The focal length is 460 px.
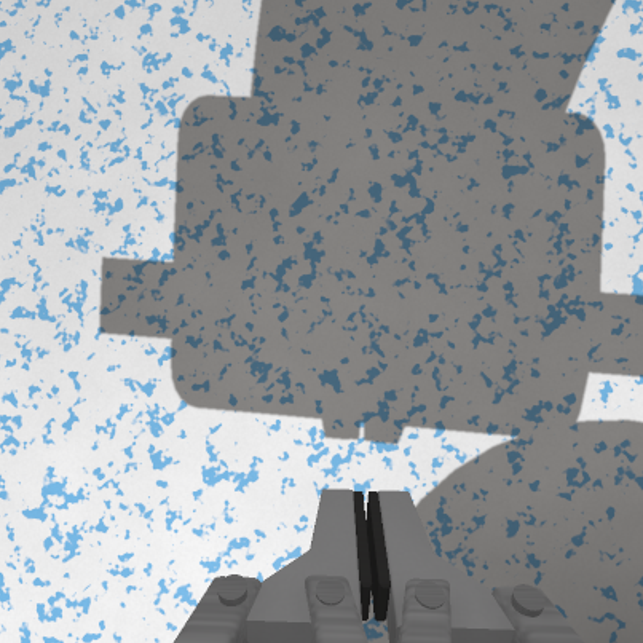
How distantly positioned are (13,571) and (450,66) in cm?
17.3

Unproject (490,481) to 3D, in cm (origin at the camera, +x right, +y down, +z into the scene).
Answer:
(4.1, 3.9, 11.1)

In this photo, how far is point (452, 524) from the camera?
0.11 m

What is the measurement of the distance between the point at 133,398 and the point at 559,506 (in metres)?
0.11

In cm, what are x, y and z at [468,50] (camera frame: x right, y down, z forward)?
(3.8, -6.9, 12.9)

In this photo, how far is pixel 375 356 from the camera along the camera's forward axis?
11.7 cm

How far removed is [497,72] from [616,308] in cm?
6.7

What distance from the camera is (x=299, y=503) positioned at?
0.11 m

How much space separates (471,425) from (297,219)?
0.07m

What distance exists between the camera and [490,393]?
0.11m

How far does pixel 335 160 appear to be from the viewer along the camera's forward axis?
0.413ft

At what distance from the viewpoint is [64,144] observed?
5.14 inches

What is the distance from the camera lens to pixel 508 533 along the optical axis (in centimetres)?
10.8

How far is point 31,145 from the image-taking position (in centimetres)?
13.1

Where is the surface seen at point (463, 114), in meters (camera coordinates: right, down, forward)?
(0.036, -0.053, 0.126)

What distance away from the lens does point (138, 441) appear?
116 millimetres
